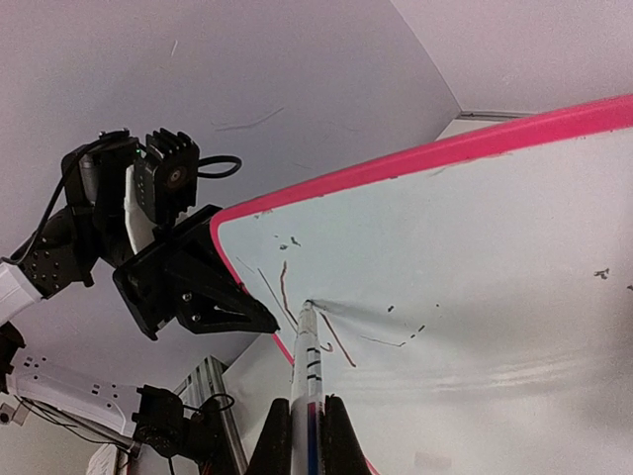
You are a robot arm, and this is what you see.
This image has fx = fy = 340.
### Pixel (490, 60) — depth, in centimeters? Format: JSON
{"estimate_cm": 51.8}

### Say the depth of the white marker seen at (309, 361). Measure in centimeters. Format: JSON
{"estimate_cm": 11.1}

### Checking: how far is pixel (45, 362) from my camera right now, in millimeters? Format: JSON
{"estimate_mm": 354}

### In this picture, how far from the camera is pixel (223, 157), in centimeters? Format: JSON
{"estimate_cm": 53.1}

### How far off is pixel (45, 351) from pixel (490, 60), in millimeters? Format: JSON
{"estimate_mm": 1014}

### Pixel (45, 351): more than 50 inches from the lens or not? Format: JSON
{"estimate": false}

